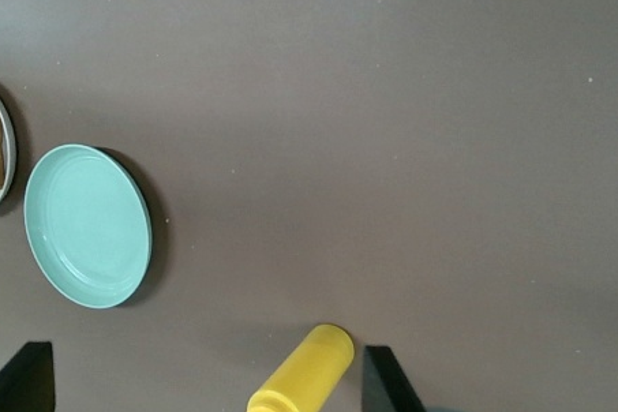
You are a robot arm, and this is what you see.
Could you tell me how far to the left or right the mustard bottle is from the fingers in cm?
Answer: right: 5.4 cm
How far away along the pointing direction is the mustard bottle from the gripper fingertips in cm?
Answer: 23.5 cm
